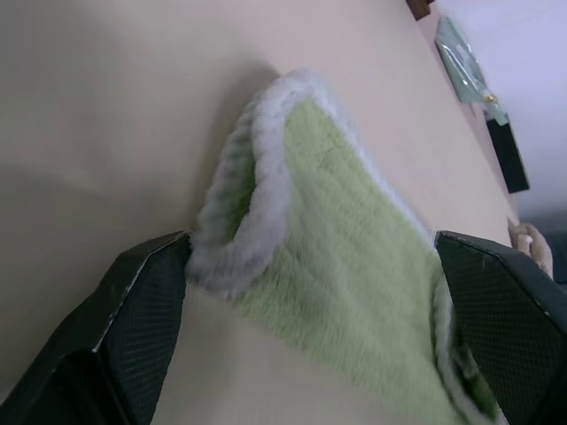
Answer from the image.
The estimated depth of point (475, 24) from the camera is 24.0 inches.
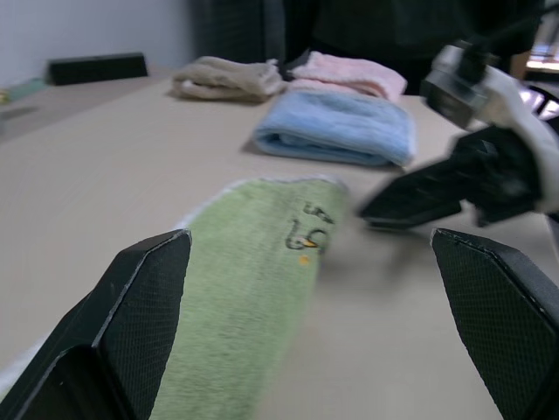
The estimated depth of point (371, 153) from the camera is 13.9 inches.
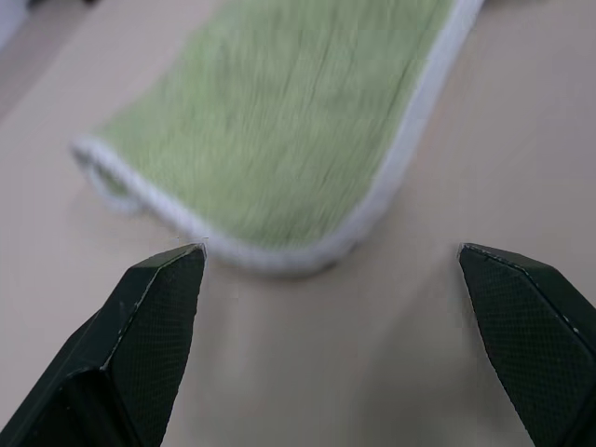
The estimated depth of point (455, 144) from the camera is 4.5 inches.
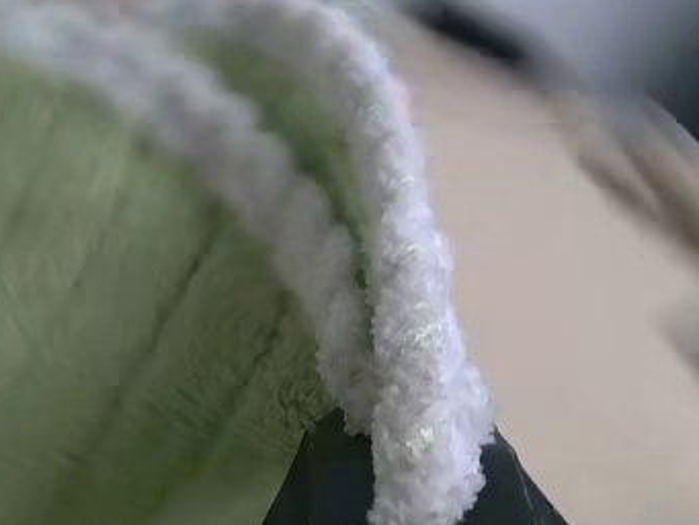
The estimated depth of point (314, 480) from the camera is 2.7 inches.
